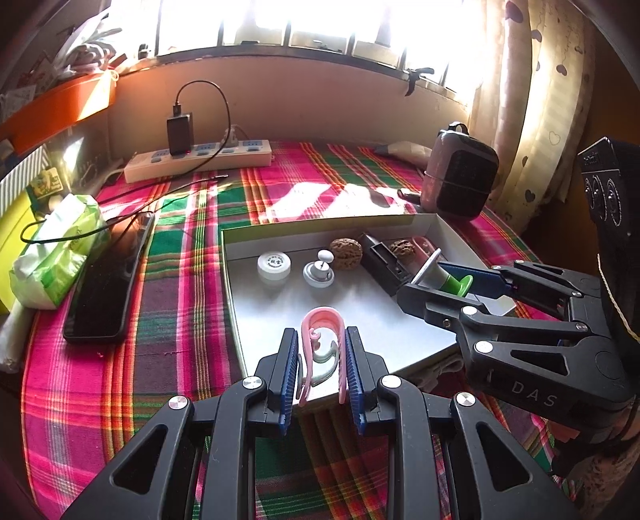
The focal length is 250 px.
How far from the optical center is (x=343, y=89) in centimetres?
43.4

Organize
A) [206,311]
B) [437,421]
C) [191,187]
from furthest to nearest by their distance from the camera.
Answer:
[191,187] > [206,311] > [437,421]

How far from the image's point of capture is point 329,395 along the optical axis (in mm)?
113

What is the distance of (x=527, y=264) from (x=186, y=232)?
30.9cm

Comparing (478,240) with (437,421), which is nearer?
(437,421)

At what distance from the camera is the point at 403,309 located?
0.140 metres

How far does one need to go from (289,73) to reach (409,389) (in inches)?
21.80

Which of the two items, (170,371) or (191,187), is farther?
(191,187)

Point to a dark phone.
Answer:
(106, 288)

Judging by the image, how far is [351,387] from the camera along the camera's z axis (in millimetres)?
85

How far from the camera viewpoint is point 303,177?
1.162 feet

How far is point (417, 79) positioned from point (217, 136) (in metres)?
0.490

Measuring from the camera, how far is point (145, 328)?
6.04 inches

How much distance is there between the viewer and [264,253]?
0.221m

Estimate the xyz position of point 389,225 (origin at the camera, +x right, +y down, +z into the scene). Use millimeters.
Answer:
(74, -50, 254)

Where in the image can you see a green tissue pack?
[56, 252]

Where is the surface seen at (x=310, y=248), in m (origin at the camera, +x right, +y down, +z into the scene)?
(-0.009, -0.023, 0.236)

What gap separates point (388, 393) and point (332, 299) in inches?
5.12

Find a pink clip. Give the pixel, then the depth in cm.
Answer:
[343,347], 11.1 cm

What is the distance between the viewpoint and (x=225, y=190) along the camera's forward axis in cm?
29.8
